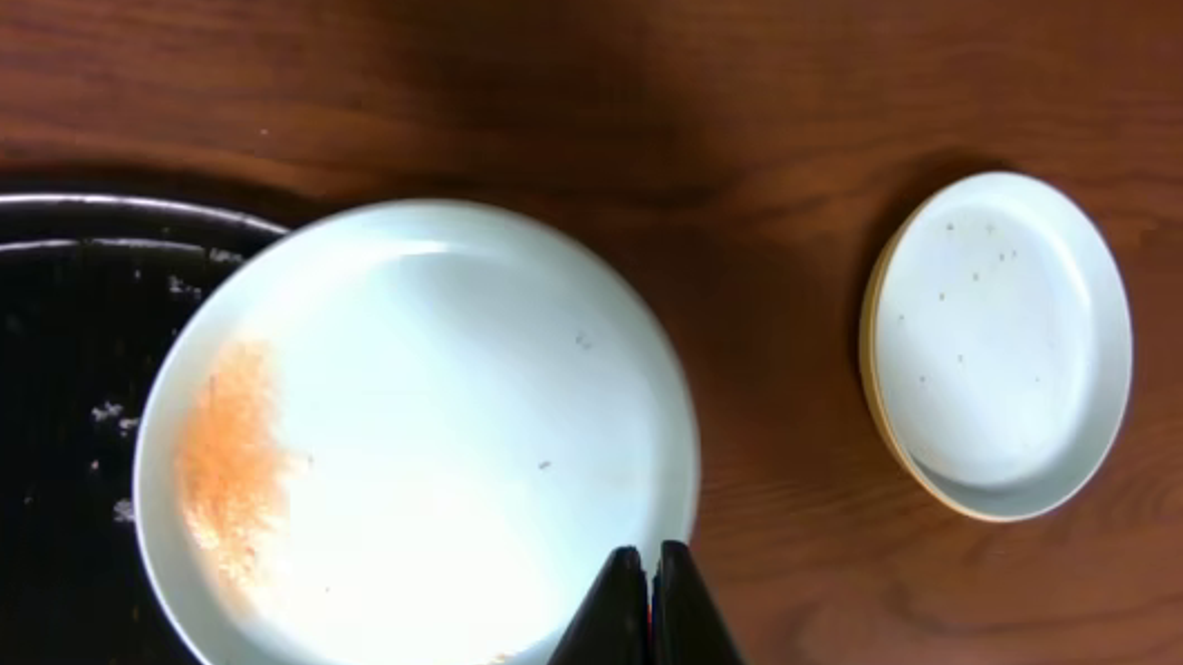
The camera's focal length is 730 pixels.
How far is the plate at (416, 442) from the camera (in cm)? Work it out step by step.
Real size ≈ 19.4 cm
Edge pixels: (201, 658), (604, 265)
Size in the image = sqrt((604 - 201)^2 + (658 - 265)^2) = 563 px
Depth = focal length * real size / size in the image = 730 * 19.4 / 563 = 25.2 cm
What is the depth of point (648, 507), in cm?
28.6
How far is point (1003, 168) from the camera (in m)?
0.43
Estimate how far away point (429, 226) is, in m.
0.26
